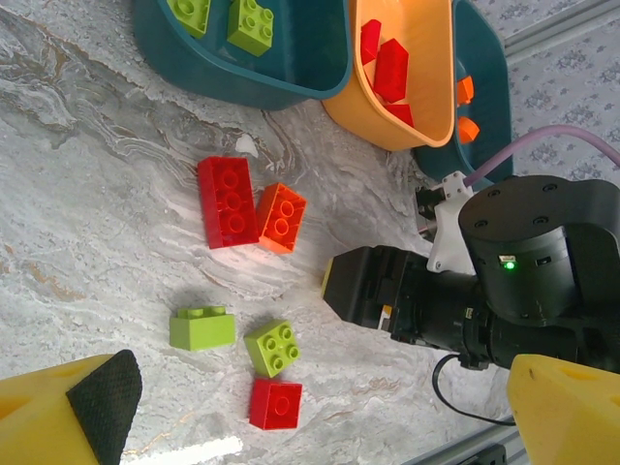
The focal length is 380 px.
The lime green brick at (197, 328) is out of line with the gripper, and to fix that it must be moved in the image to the right.
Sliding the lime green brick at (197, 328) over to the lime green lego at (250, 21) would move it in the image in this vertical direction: up.
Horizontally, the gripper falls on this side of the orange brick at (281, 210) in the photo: right
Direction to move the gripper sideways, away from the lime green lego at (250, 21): right.
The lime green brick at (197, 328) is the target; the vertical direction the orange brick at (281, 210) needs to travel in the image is down.
